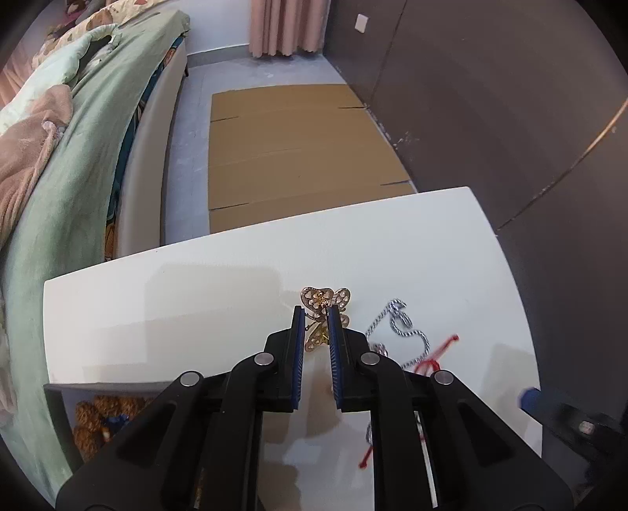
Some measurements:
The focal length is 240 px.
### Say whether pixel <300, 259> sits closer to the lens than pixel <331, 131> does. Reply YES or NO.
YES.

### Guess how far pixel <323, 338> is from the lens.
142 mm.

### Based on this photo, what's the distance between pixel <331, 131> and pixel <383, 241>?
826 mm.

